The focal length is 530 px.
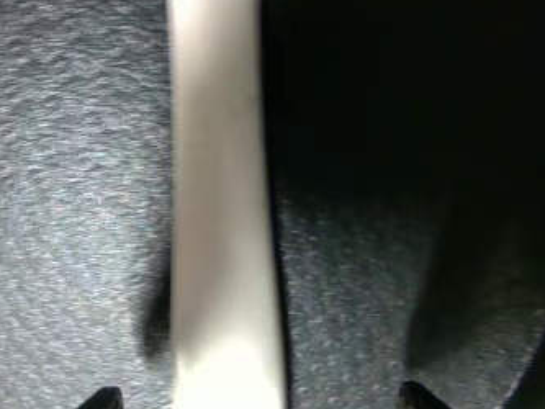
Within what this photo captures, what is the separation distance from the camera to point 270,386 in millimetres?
97

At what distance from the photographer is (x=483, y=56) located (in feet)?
0.26

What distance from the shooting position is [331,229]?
0.09 metres

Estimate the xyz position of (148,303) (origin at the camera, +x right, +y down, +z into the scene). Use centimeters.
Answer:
(-2.3, 1.8, 9.6)

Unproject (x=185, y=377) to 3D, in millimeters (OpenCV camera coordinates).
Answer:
(-16, 32, 97)

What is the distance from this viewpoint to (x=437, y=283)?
0.09 m

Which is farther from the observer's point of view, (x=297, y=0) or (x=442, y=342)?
(x=442, y=342)

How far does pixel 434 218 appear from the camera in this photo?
0.09 metres

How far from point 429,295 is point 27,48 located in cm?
7.7

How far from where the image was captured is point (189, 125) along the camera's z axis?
0.265 ft

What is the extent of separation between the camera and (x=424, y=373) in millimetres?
101

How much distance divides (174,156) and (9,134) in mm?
27

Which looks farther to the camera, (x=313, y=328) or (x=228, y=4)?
(x=313, y=328)

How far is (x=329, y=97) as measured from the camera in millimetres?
81

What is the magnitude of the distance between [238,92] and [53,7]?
2.9 centimetres

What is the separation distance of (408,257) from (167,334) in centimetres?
4.7

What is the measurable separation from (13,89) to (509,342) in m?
0.10

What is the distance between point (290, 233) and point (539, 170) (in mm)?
41

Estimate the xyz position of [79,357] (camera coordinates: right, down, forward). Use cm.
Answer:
(-3.8, 3.0, 10.1)

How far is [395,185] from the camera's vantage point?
8.7 centimetres
